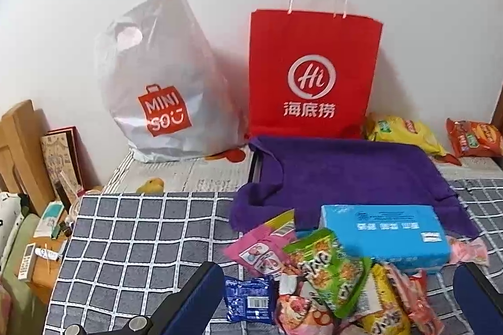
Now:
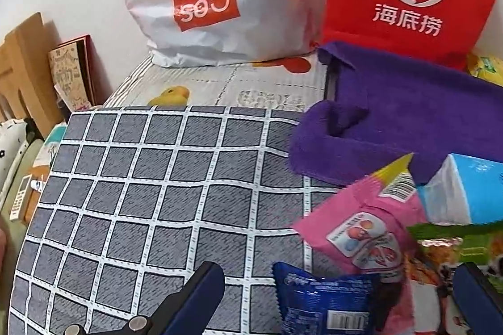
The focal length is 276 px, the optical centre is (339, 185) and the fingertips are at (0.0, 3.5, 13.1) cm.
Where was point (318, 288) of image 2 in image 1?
[241, 285]
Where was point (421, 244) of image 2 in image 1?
[289, 255]
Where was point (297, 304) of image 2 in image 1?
[230, 295]
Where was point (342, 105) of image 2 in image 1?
[261, 184]
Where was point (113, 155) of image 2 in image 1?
[119, 226]
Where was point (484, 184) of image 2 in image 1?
[342, 220]
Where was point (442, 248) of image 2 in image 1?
[296, 255]
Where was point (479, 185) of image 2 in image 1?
[339, 222]
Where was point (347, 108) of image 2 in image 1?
[264, 186]
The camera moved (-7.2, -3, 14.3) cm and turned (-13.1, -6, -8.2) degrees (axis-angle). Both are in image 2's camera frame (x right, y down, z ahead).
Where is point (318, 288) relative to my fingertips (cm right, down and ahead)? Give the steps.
Match in image 1: (241, 285)
Lens distortion: too large to triangulate
Estimated depth ≈ 14.7 cm
Right of the camera ≈ -1.2 cm
Down from the camera ≈ 5.8 cm
Offset = (right, down, depth) - fingertips = (-1.2, 5.8, 14.7) - (0.0, 3.5, 13.1) = (-1.2, 2.3, 1.6) cm
Between the fingers? no
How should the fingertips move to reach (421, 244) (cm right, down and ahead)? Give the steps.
Match in image 1: (289, 255)
Lens distortion: too large to triangulate
Estimated depth ≈ 14.3 cm
Right of the camera ≈ 4.5 cm
Down from the camera ≈ 3.2 cm
Offset = (right, down, depth) - fingertips = (4.5, 3.2, 14.3) - (0.0, 3.5, 13.1) = (4.5, -0.3, 1.2) cm
Between the fingers? maybe
